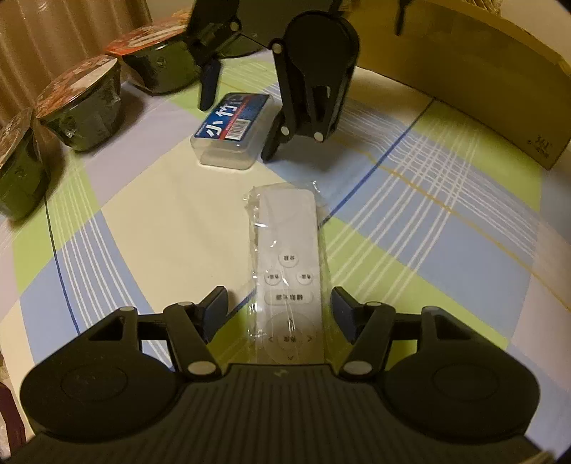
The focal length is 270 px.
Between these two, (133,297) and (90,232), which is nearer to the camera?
(133,297)

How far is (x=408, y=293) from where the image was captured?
15.3cm

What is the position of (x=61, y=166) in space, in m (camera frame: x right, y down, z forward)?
(-0.303, -0.077, 0.264)

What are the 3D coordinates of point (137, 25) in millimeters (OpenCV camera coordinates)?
(-684, -943, 850)

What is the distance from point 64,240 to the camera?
0.646 ft

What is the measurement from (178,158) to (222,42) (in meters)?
0.126

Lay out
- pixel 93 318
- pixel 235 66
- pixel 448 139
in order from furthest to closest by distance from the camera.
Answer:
pixel 235 66 > pixel 448 139 > pixel 93 318

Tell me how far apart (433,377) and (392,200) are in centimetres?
16.3

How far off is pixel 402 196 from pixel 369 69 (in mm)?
233

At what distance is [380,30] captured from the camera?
255 mm

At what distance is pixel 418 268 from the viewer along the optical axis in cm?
16.1

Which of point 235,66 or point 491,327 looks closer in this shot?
point 491,327

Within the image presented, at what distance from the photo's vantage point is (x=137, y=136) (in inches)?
10.70

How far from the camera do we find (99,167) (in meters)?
0.250

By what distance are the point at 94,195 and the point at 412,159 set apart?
320mm

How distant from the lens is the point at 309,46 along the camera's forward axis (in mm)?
119

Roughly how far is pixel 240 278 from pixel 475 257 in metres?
0.175

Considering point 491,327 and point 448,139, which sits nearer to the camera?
point 491,327

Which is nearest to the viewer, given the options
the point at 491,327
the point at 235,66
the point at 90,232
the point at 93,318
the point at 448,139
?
the point at 491,327

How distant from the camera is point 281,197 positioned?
0.183 meters

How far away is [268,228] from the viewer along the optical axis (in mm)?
168

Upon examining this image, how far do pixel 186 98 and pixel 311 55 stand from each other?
24.2cm

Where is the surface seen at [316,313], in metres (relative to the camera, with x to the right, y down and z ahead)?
(0.020, 0.051, 0.139)
